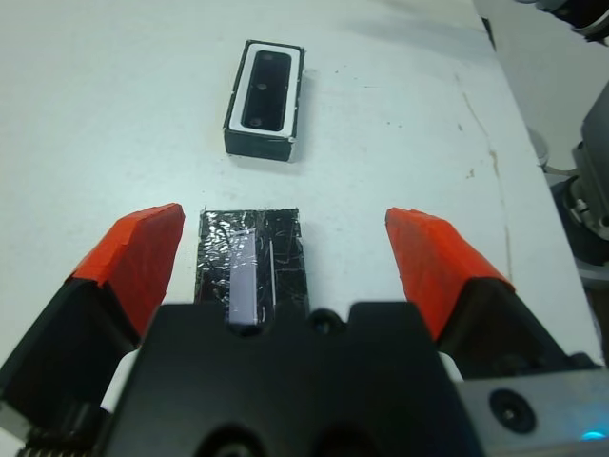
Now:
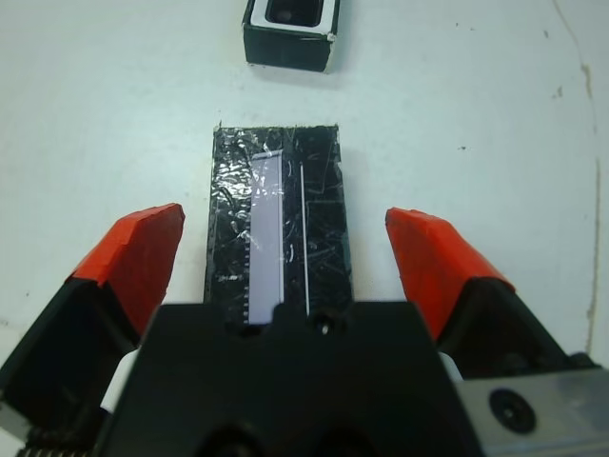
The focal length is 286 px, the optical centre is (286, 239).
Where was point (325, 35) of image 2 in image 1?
[287, 138]
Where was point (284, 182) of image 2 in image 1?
[257, 254]
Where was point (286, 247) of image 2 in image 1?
[259, 309]
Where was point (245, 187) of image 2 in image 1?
[226, 259]
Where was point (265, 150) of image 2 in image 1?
[241, 229]
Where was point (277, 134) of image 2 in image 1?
[251, 216]
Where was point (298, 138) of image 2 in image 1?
[267, 219]
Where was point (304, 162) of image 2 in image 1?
[273, 238]
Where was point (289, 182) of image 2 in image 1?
[261, 254]
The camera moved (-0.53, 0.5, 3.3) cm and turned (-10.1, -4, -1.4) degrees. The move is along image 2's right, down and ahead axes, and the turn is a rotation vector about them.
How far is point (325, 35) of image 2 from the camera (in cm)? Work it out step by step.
Same point in image 1: (287, 138)
Lens distortion: small
With the camera's turn undone = (287, 138) rotated by (10.1, 4, 1.4) degrees = (311, 77)
Disparity in y = 77 - 35 = 42 px
Pixels from centre = 77 - 239 = -162 px
Depth = (focal length * move down - pixels from centre * move ahead) / disparity = (286 * 0.5 - (-162) * 3.3) / 42 = (143 - (-534.6)) / 42 = 677.6 / 42 = 16.1 cm
